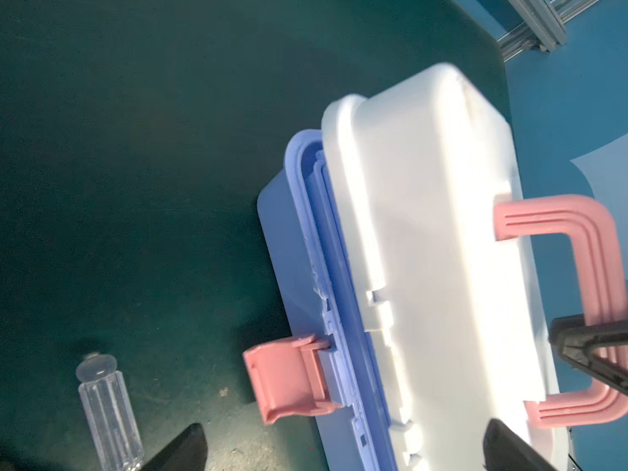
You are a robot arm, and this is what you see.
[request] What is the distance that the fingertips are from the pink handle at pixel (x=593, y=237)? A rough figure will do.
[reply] I'd put it at 16 cm.
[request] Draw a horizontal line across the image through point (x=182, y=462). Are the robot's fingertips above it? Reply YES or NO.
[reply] YES.
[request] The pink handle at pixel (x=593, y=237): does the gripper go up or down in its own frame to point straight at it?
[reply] Move up.
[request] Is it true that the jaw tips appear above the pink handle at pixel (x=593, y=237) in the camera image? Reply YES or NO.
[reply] NO.
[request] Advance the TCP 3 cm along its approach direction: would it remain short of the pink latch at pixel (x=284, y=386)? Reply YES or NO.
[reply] YES
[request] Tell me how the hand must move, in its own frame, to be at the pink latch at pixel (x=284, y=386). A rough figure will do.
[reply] Move 4 cm to the left, 5 cm down and 6 cm forward.
